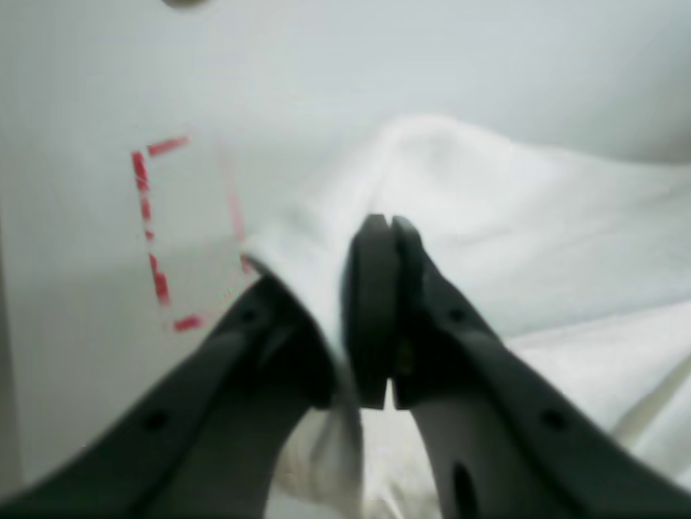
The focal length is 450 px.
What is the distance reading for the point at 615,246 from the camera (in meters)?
0.257

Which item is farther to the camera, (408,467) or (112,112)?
(112,112)

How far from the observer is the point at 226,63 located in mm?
404

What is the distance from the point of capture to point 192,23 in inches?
16.69

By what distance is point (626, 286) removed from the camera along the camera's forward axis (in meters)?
0.244

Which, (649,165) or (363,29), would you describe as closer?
(649,165)

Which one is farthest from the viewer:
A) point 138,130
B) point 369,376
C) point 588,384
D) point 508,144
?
point 138,130

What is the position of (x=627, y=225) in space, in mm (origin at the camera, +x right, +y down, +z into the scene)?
(168, -20, 263)

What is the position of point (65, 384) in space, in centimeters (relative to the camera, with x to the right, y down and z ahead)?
(-23.3, 10.4, 37.8)

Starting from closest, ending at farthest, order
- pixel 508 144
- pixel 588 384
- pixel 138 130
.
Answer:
pixel 588 384 < pixel 508 144 < pixel 138 130

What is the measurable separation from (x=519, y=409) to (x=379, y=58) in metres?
0.353

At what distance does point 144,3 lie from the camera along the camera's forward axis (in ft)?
1.454

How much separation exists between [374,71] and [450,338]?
0.328 m

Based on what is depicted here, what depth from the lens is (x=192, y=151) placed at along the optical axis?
15.51 inches

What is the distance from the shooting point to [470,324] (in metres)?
0.086

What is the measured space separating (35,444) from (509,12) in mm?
512

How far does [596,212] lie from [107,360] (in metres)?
0.380

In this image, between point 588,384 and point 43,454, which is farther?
point 43,454

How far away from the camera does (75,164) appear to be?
42.5 centimetres

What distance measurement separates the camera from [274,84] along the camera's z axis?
0.387 meters

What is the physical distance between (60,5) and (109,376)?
38.4 centimetres

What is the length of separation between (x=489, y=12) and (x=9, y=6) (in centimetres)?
50.1

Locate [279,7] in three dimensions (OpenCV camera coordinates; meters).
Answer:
(-0.058, -0.221, 0.403)
